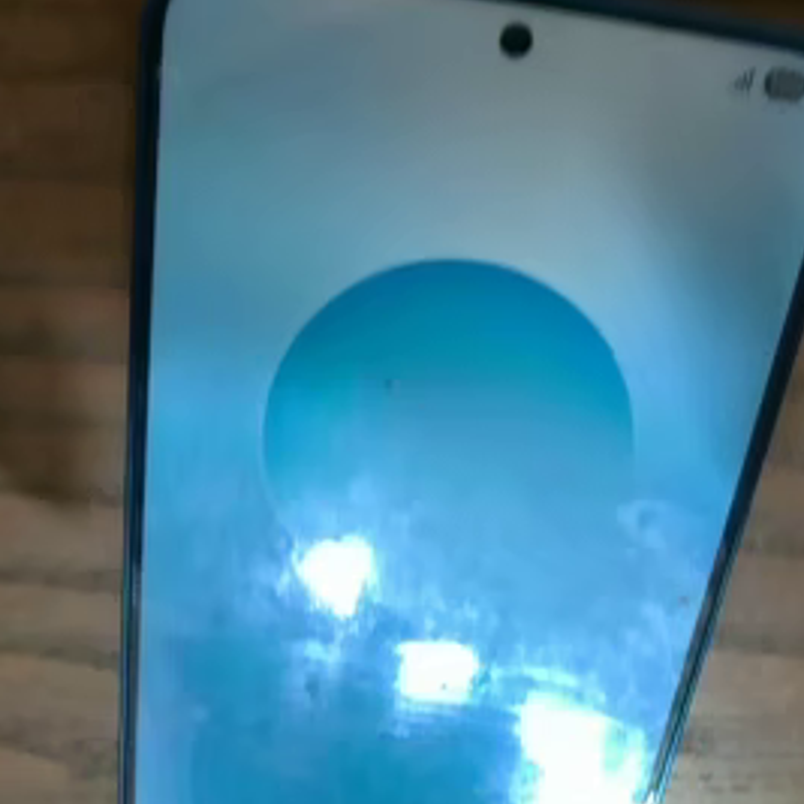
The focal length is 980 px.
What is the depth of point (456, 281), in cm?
10.8
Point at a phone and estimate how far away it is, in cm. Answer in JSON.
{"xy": [495, 182], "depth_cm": 10.4}
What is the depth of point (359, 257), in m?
0.107
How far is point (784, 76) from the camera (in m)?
0.100
